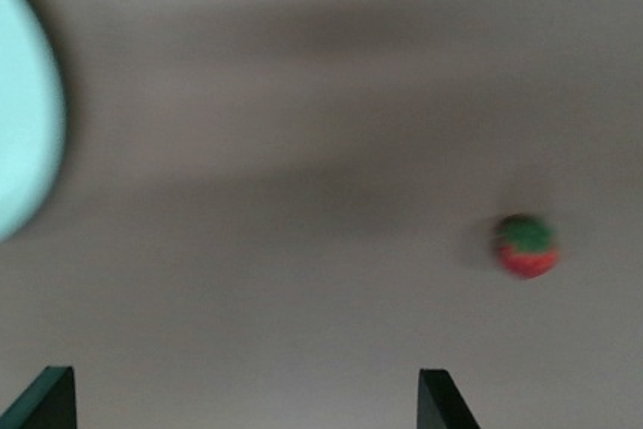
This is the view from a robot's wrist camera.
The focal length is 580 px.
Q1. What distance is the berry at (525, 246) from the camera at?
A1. 31.5 cm.

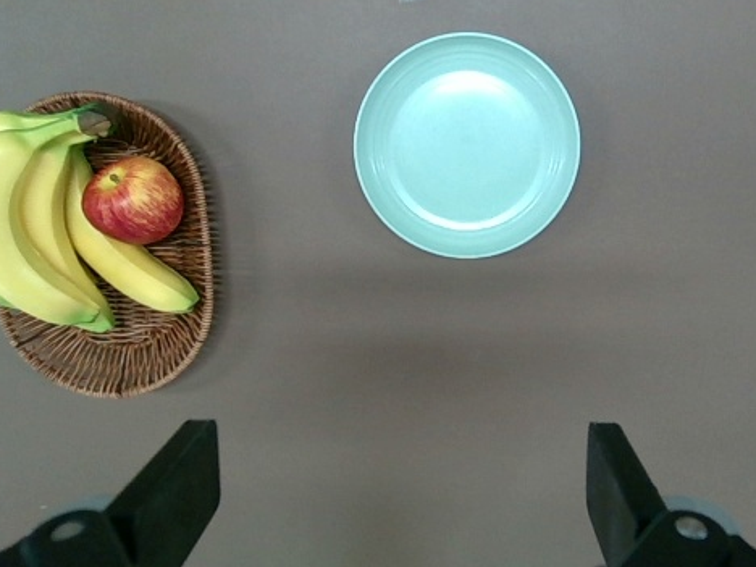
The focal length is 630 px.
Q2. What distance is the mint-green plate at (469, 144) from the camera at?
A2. 56.8 cm.

